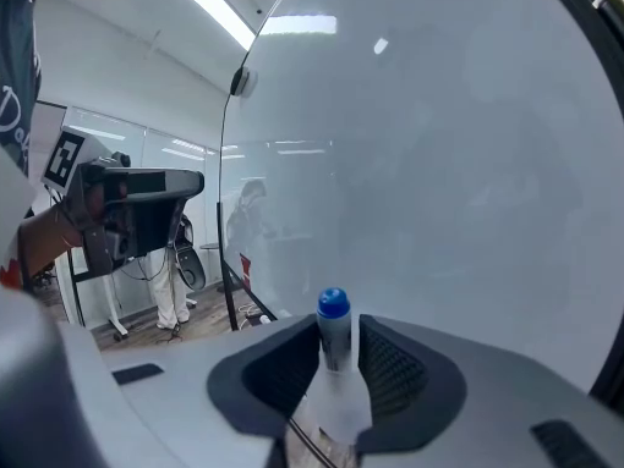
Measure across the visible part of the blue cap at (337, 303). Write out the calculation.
Actual size ≈ 1.6 cm
Edges: (318, 303), (349, 303)
Size in the image = 349 − 318 = 31 px
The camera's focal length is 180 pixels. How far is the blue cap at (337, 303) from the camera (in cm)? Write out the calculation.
Depth = focal length × actual size ÷ size in the image = 180 × 1.6 ÷ 31 = 9.3 cm
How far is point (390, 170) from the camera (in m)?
0.140
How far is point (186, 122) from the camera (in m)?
2.093
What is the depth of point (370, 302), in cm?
16.9
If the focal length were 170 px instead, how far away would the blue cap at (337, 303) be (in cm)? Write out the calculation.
Depth = focal length × actual size ÷ size in the image = 170 × 1.6 ÷ 31 = 8.8 cm
